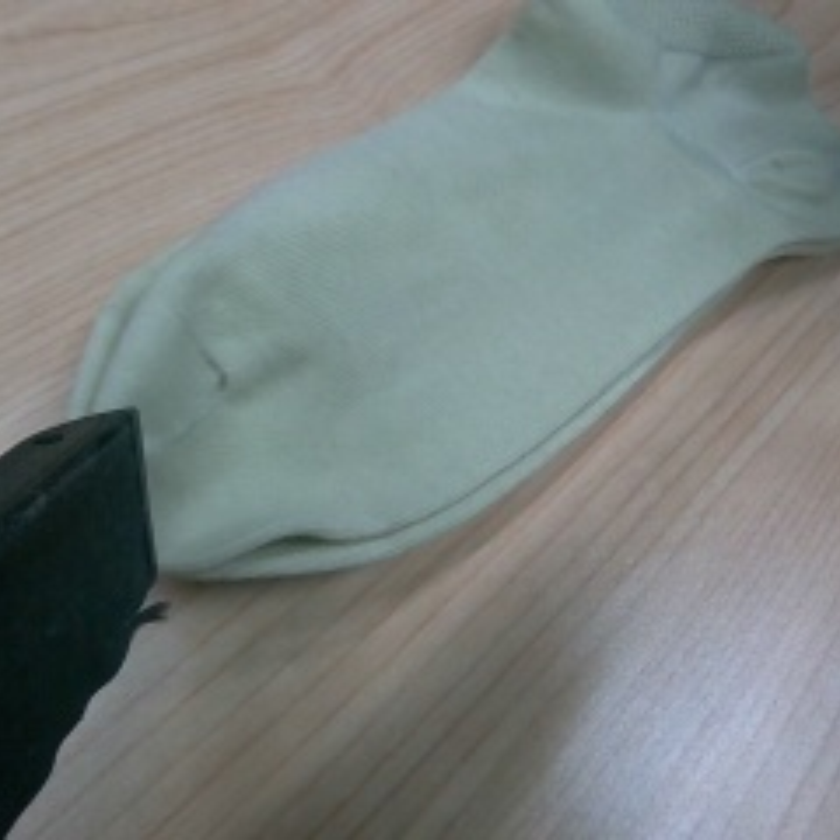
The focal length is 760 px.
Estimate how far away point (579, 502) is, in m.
0.142
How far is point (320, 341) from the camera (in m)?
0.140
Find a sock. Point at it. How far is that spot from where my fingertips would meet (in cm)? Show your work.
Where the fingertips would meet: pixel (499, 471), depth ≈ 11.4 cm
Sock: pixel (463, 299), depth ≈ 15.5 cm
Ahead = object depth - fingertip depth = 15.5 - 11.4 = 4.1 cm
Right of the fingertips ≈ -0.4 cm
Down from the fingertips ≈ -3.2 cm
Total distance = √(ahead² + right² + down²) = √(4.1² + (-0.4)² + (-3.2)²) = 5.2 cm
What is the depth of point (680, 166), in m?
0.178
